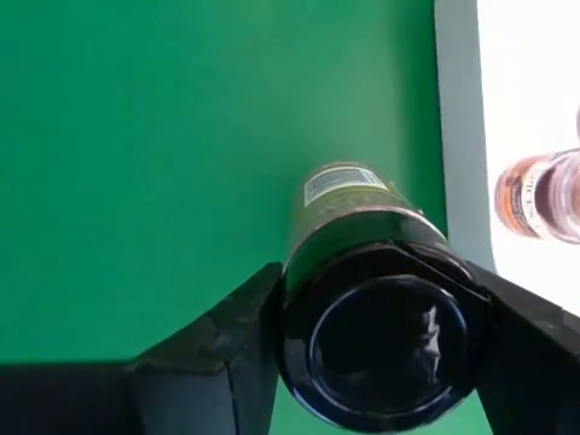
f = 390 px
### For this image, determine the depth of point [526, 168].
I'd estimate 16.9 cm.

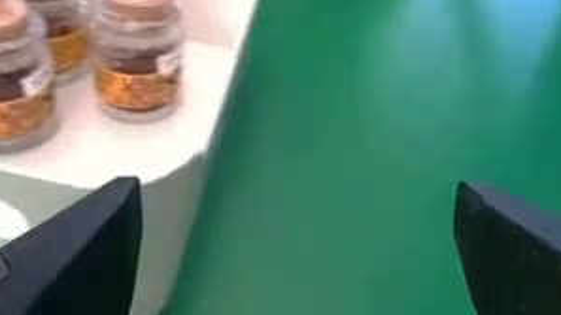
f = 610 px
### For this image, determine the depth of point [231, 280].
I'd estimate 22.9 cm.

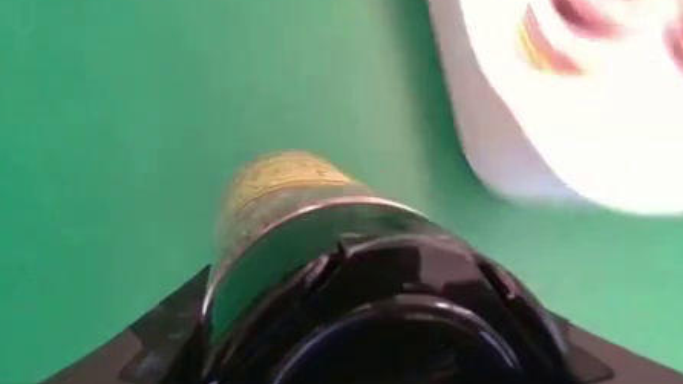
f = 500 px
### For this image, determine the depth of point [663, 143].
I'd estimate 18.5 cm.

